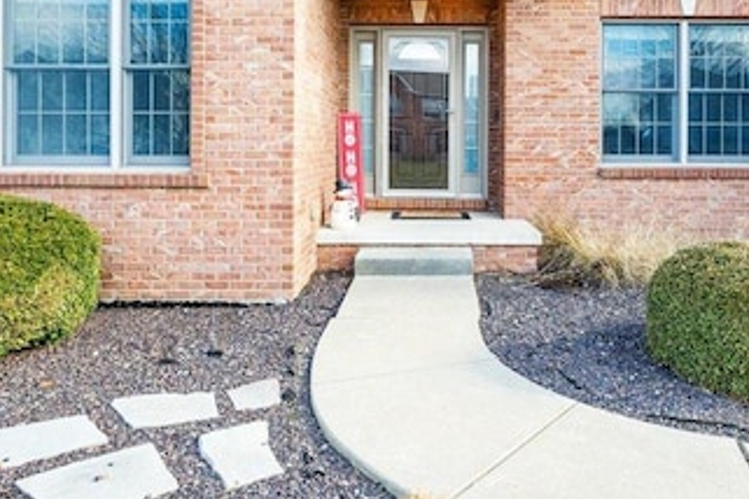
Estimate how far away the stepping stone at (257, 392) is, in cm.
420.7
